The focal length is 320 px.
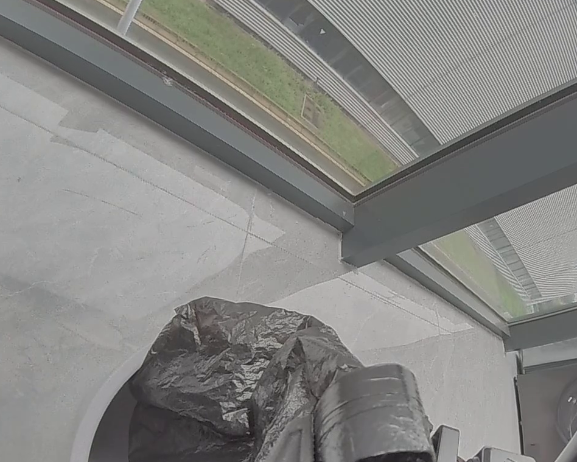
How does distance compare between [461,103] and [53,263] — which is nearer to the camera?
[53,263]

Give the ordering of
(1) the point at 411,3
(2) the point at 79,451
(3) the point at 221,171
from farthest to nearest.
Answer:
(3) the point at 221,171
(1) the point at 411,3
(2) the point at 79,451

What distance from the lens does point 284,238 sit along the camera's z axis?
0.62 meters

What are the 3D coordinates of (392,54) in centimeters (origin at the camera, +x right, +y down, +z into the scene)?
(16.8, -29.8, 47.6)

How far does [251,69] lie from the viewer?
1.706 ft

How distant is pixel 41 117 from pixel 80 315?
0.931 ft

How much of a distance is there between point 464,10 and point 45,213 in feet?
2.16

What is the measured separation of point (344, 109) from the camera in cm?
57.3

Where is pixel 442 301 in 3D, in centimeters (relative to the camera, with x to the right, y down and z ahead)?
(53.8, 24.4, 101.3)

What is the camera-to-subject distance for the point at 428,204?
0.59m

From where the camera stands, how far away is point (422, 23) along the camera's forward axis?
1.394ft

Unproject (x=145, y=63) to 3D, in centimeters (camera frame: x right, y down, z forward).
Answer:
(-24.5, -28.6, 48.5)

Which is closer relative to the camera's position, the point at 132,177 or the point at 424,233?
the point at 132,177

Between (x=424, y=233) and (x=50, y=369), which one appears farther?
(x=424, y=233)

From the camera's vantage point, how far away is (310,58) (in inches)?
19.58

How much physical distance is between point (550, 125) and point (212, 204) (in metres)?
0.62

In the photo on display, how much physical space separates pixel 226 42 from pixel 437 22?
33.8cm

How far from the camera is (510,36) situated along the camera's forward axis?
15.84 inches

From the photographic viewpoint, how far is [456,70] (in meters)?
0.47

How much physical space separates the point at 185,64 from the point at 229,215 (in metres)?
0.28

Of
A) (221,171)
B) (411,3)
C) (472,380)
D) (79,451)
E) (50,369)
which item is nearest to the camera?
(79,451)

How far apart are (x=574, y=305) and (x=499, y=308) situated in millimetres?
535

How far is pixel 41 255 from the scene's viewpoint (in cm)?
33.2
